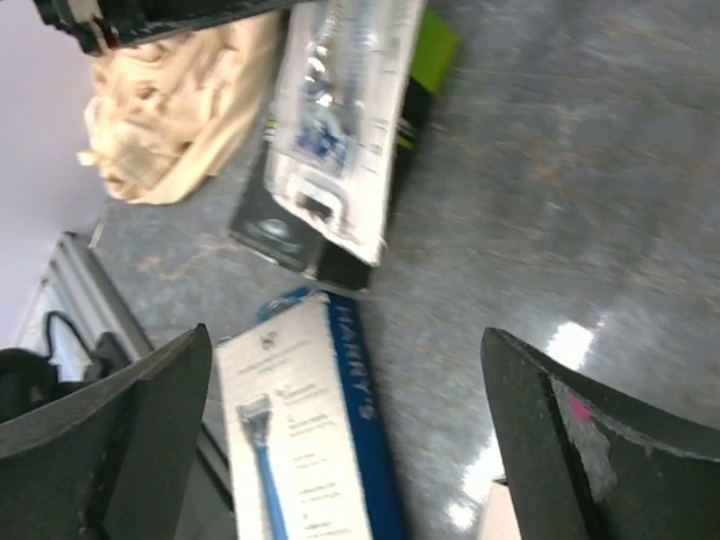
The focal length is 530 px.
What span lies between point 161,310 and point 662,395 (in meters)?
0.432

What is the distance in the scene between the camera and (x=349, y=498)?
0.986 ft

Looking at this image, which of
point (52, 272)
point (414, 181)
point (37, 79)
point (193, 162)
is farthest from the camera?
point (52, 272)

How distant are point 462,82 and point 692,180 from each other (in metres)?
0.151

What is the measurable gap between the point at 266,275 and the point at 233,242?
0.058m

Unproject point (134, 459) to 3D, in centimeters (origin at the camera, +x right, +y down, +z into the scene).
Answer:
(-4.0, 3.4, 9.4)

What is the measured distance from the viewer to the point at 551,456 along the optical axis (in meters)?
0.098

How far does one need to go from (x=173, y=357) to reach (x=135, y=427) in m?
0.026

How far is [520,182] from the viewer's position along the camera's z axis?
0.303 meters

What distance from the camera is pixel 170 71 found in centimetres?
50.1

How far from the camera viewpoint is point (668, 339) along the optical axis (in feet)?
0.801

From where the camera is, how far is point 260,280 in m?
0.432

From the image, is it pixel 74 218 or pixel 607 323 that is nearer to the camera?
pixel 607 323

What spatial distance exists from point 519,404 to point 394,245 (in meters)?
0.241

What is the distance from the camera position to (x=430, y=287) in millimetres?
329

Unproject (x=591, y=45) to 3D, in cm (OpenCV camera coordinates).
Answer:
(12.7, -12.4, 29.2)

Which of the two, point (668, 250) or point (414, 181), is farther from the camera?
point (414, 181)

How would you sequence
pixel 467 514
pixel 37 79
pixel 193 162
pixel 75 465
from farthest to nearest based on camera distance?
pixel 37 79 → pixel 193 162 → pixel 467 514 → pixel 75 465

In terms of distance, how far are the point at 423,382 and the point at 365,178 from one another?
162 mm

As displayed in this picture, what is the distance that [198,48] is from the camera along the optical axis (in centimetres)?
48.9

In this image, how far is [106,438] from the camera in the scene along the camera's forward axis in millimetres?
84

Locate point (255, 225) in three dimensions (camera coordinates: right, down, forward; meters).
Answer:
(-0.072, -0.031, 0.367)

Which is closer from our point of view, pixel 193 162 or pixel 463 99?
pixel 463 99
